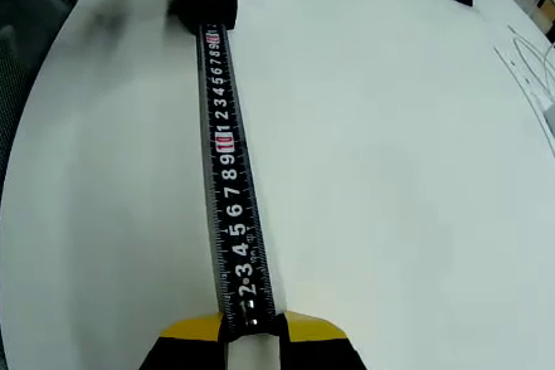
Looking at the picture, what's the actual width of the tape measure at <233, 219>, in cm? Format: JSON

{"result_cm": 2.3}

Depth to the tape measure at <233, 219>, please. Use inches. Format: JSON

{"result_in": 5.1}

